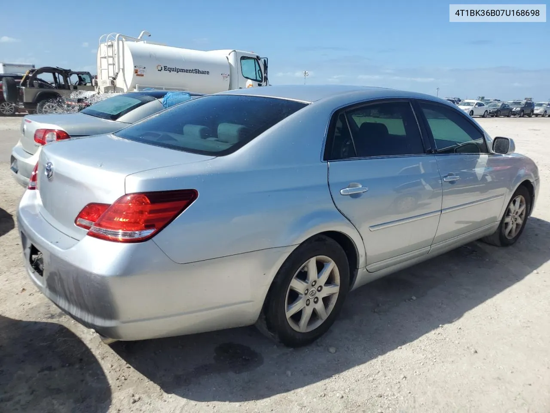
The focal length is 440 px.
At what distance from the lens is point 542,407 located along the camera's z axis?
94.3 inches

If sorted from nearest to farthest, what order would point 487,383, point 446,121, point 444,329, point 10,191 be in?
point 487,383 < point 444,329 < point 446,121 < point 10,191

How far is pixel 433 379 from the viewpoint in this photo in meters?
2.58

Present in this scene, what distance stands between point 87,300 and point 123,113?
197 inches

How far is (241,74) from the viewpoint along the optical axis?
1780 cm

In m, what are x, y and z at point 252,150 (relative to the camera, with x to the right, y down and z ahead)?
(-0.13, -0.31, 2.44)

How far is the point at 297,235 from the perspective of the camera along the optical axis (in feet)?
8.13

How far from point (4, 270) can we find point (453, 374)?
138 inches

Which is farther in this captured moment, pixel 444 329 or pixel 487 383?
pixel 444 329

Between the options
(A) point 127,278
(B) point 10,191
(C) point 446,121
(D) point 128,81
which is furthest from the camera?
(D) point 128,81

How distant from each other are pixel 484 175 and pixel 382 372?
7.10ft

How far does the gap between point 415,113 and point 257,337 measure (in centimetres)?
209

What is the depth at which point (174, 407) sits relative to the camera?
226 cm

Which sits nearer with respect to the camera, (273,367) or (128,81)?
(273,367)

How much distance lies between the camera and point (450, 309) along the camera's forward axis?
343 cm

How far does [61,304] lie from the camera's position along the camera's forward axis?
2.28m

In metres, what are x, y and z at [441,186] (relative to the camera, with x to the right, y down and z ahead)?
(1.28, -0.16, 3.41)

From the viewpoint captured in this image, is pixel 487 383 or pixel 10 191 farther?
pixel 10 191

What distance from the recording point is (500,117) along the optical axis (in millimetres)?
41594

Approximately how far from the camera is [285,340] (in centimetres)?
270

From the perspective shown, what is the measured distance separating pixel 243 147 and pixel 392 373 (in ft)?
5.16

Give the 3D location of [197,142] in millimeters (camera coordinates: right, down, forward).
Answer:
(-457, -378, 2637)

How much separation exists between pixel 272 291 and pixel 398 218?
3.66 ft
